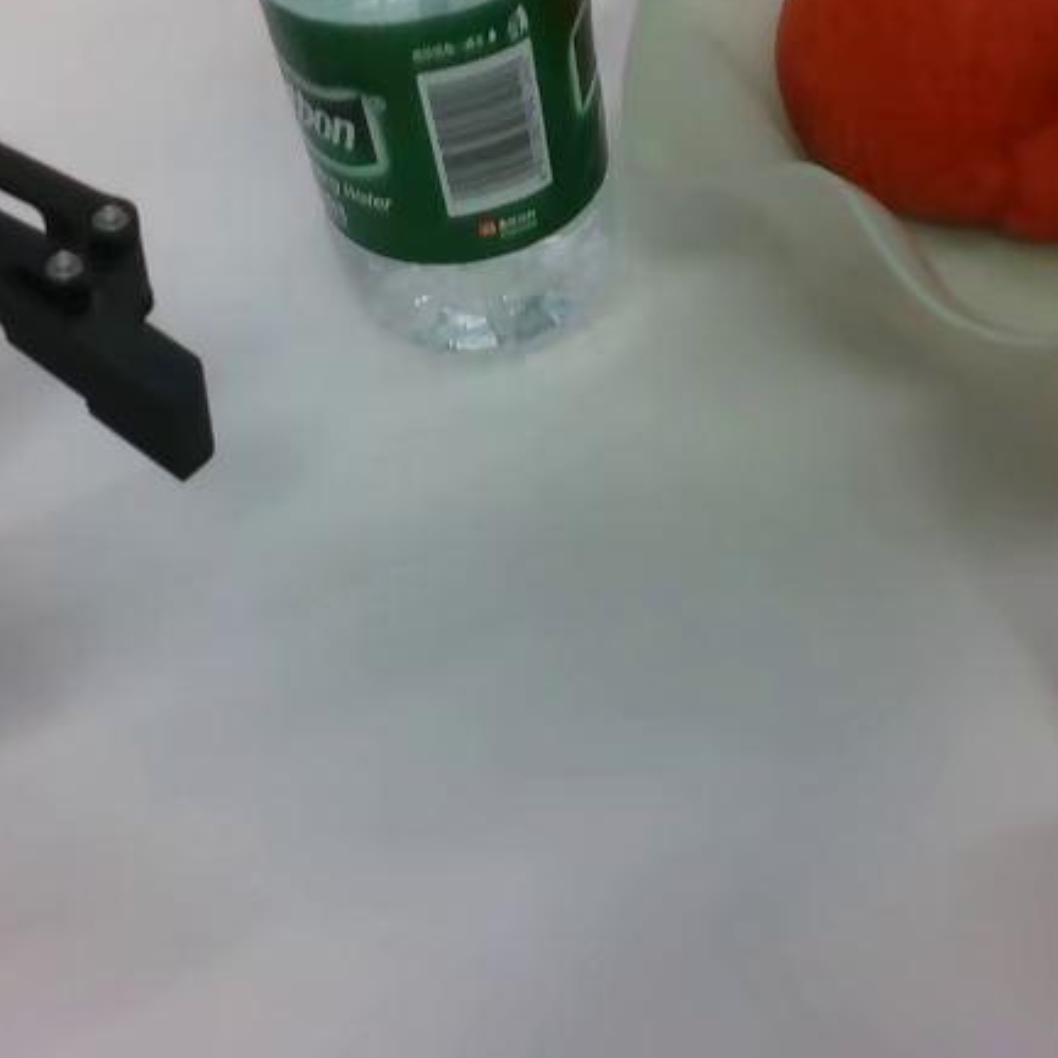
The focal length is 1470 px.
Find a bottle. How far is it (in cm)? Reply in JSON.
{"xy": [423, 6], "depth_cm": 24.6}
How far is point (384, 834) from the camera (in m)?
0.241
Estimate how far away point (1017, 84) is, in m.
0.281
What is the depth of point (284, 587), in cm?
27.7
